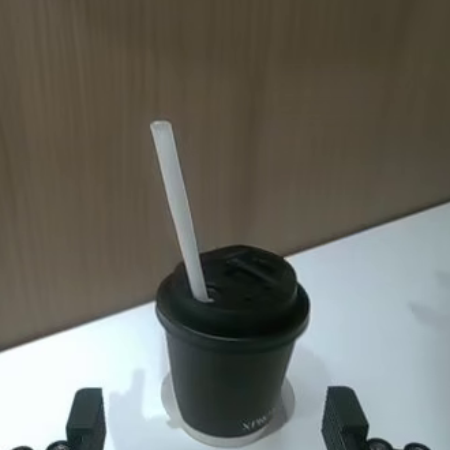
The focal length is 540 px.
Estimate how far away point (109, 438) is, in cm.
35.9
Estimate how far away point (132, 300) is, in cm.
46.6
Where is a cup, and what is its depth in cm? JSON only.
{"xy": [231, 342], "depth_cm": 28.6}
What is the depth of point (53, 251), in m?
0.402
